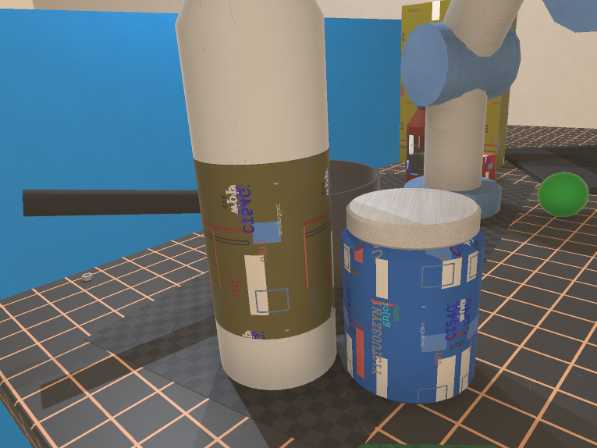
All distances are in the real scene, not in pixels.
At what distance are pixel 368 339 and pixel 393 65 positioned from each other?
1.22 metres

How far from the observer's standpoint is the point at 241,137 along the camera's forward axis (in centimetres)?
25.8

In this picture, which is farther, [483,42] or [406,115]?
[406,115]

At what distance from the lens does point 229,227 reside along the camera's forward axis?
0.916 feet

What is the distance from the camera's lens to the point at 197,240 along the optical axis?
1.961 ft

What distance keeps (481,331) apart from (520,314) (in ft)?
0.15

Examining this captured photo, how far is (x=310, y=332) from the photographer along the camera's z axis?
308 millimetres

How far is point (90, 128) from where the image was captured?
764 mm

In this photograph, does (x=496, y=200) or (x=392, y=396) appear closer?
(x=392, y=396)

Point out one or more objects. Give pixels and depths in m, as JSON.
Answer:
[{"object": "jar", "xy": [412, 293], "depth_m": 0.261}, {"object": "ball", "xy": [563, 194], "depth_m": 0.567}]

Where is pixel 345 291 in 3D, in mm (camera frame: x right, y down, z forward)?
(30, 44, 300)

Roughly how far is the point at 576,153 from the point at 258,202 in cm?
83.5

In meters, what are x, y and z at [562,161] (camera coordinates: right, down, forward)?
(0.471, -0.112, 0.833)

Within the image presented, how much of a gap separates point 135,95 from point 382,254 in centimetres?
68.3

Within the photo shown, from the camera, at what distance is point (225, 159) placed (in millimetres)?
265

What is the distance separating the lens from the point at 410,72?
0.60 meters

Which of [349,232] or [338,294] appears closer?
[349,232]

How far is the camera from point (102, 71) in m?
0.76
